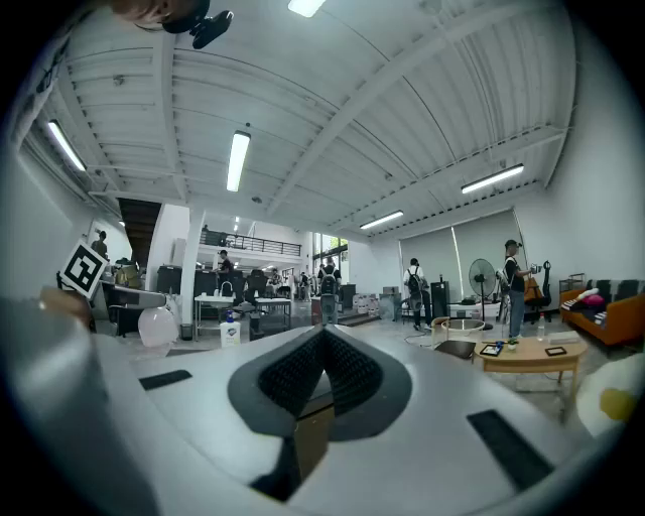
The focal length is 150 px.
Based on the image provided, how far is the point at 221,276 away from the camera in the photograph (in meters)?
3.19

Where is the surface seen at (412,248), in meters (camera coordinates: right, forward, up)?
(2.921, 4.648, 0.173)

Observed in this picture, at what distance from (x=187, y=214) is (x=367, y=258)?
257.26 inches

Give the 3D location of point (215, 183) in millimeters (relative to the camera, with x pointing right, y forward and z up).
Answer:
(-2202, 2541, 1408)

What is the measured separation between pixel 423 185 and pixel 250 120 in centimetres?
299.7

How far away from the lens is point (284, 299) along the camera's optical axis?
11.241 ft

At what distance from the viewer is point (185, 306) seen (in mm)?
2355

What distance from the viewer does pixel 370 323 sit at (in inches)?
168.78

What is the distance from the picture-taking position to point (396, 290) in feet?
15.95

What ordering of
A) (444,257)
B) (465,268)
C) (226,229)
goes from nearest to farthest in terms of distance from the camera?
(465,268) → (444,257) → (226,229)

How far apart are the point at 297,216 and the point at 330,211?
92.2cm

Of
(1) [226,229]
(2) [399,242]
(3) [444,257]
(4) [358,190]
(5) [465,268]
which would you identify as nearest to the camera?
(4) [358,190]

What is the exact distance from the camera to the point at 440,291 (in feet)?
10.95

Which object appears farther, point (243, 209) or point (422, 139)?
point (243, 209)

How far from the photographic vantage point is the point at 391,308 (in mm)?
4490

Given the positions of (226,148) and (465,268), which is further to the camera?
(465,268)

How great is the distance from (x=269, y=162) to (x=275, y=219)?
187.6 cm

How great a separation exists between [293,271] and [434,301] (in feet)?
17.53

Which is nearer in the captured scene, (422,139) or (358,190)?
(422,139)

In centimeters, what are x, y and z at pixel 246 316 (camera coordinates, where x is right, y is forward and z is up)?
(-201.8, 354.2, -164.1)

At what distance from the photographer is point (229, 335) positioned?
0.61 metres

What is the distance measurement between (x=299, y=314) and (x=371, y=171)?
147.43 inches

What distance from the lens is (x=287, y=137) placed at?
68.37 inches
